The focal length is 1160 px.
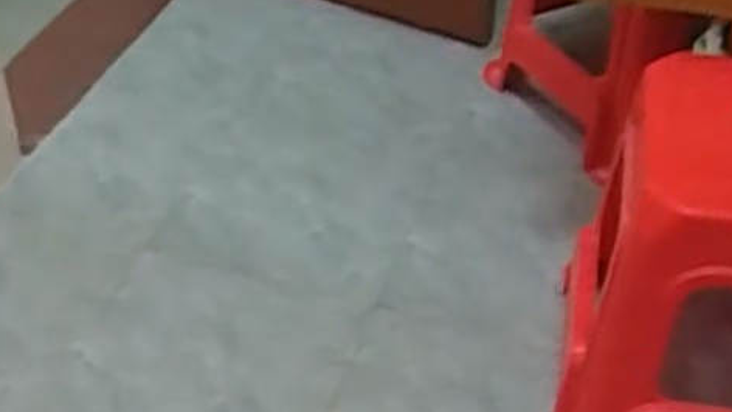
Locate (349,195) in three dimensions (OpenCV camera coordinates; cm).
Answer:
(-2.1, -1.3, 149.2)

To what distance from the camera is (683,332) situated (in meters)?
1.327

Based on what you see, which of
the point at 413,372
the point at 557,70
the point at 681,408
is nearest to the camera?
the point at 681,408

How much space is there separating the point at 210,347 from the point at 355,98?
53.8 cm

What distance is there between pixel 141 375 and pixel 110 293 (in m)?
0.133

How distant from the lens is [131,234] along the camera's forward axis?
143.6 cm

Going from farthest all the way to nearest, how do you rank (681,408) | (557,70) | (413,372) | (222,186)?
1. (557,70)
2. (222,186)
3. (413,372)
4. (681,408)

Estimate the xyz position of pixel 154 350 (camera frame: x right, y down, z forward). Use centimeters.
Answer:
(-23.5, 16.1, 127.6)

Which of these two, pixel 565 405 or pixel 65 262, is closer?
pixel 565 405

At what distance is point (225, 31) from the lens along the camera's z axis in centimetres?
177.0

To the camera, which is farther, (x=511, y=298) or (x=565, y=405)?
(x=511, y=298)

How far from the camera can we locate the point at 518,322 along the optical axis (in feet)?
4.349

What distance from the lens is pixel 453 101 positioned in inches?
66.27

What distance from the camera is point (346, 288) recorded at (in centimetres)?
138.1

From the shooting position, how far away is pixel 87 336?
1.286 metres

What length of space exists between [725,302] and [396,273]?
0.381 metres

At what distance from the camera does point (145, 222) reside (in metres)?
1.451

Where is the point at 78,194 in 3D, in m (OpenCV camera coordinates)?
(-0.371, -0.015, 1.491)

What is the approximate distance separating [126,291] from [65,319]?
8.4cm

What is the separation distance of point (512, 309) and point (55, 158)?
64.8cm

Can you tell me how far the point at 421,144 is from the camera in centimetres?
164.4

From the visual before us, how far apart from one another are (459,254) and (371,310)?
0.145m

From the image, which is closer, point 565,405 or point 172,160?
point 565,405
